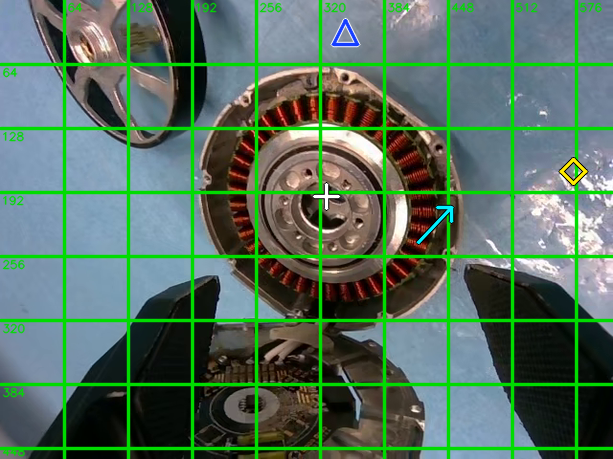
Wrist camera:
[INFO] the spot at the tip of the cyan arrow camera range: 12.2 centimetres
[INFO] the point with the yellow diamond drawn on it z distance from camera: 12.7 centimetres
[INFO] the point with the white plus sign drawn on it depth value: 13.5 centimetres
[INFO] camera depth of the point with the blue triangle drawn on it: 13.2 centimetres
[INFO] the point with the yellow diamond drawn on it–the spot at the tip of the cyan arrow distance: 4.6 centimetres
